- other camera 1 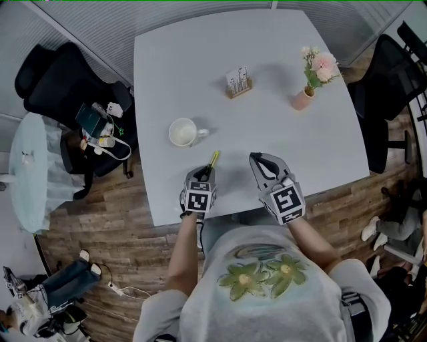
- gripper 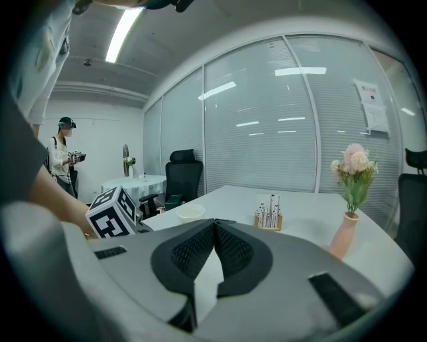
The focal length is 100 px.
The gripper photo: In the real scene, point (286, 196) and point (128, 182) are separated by 182.2 centimetres, point to point.
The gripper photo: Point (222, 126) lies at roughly 101.1 centimetres from the camera.
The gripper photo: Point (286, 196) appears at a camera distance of 62.4 centimetres.
